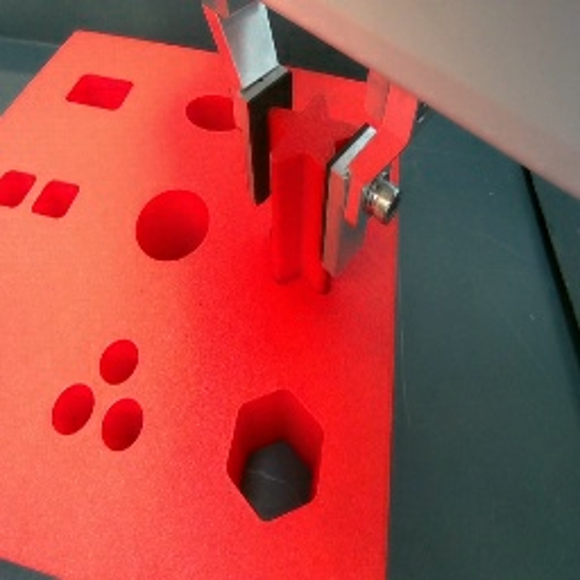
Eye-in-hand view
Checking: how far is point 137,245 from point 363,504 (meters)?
0.128

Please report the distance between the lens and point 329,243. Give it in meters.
0.126

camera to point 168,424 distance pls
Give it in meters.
0.130

